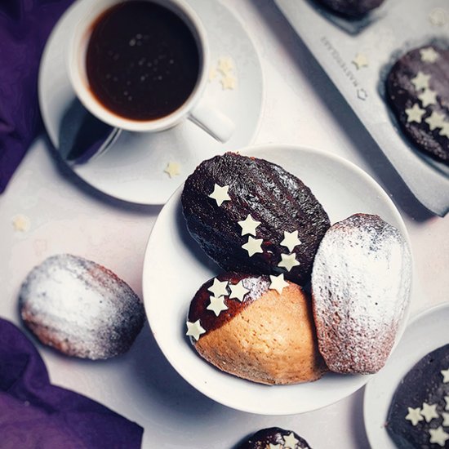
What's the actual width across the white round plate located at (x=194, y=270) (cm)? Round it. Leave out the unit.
13
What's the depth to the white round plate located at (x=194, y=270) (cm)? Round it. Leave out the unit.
51
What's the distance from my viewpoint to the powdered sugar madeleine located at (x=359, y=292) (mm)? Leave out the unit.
467
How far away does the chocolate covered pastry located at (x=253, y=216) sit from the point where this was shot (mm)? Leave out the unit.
473
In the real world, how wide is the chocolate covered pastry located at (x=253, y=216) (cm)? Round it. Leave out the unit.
6
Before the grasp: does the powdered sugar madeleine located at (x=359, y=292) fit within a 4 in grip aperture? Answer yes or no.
yes
